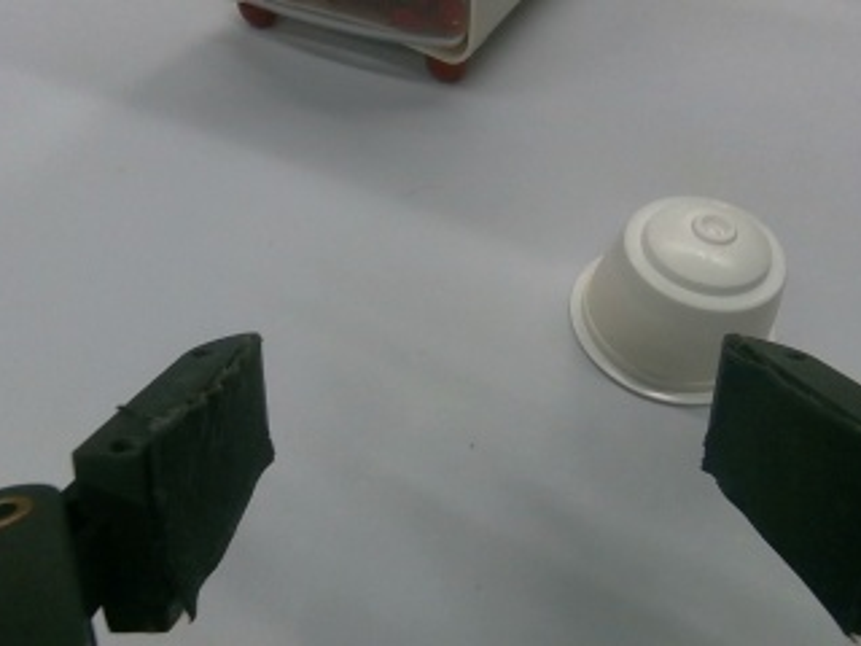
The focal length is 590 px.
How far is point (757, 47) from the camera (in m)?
0.241
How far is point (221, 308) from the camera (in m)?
0.165
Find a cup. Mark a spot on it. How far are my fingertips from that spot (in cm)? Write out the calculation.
Where the fingertips would meet: pixel (478, 356), depth: about 11.2 cm
Cup: pixel (682, 300), depth: about 12.8 cm
Forward = object depth - fingertip depth = 12.8 - 11.2 = 1.6 cm
Right of the fingertips: about 4.6 cm
Down from the fingertips: about -1.1 cm
Distance = sqrt(forward^2 + right^2 + down^2) = sqrt(1.6^2 + 4.6^2 + (-1.1)^2) = 5.0 cm
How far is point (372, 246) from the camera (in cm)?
17.8
